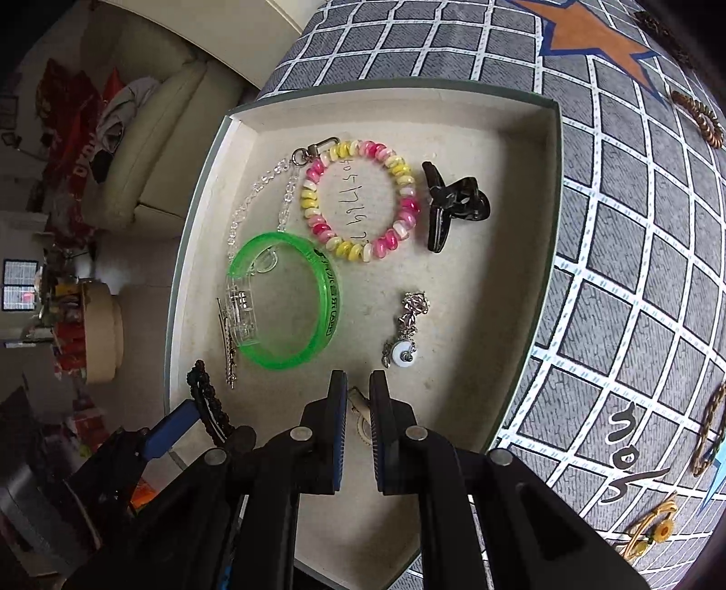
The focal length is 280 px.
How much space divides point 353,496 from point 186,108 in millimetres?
1049

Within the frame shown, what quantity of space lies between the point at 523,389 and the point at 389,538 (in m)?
0.126

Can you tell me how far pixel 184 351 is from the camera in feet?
0.630

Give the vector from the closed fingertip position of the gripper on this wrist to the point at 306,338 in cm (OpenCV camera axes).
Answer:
(-2.9, -2.0, 2.6)

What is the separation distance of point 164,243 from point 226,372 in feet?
4.665

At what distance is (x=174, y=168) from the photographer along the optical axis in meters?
0.676

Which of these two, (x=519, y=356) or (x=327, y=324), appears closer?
(x=519, y=356)

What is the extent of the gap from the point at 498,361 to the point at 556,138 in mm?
100

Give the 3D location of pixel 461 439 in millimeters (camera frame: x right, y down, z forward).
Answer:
(52, 63, 119)

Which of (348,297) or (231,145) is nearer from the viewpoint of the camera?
(348,297)

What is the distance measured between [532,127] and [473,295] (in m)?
0.090

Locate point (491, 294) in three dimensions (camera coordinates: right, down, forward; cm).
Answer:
(6.1, -0.7, 11.5)

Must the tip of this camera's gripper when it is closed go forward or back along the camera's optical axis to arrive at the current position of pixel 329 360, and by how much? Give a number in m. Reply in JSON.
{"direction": "forward", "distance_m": 0.020}

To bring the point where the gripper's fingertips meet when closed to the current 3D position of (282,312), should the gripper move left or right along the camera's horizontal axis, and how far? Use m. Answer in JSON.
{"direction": "left", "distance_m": 0.044}

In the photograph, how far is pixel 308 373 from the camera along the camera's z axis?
0.155m

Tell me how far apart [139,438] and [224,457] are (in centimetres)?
13.9

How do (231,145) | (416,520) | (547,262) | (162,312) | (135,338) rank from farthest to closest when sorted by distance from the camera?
(135,338)
(162,312)
(231,145)
(416,520)
(547,262)

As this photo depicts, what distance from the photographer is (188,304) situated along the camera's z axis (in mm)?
185

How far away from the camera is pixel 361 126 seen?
0.465 ft

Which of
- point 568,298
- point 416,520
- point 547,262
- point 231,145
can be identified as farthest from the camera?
point 231,145

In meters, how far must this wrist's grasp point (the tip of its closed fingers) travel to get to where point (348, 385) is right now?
0.017

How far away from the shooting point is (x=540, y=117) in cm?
8.2

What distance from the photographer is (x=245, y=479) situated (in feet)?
0.200

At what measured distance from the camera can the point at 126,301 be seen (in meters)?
1.457

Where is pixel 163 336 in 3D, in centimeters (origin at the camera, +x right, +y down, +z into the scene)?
(-100.7, 13.7, 120.9)

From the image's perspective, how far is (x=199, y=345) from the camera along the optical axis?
0.202 metres
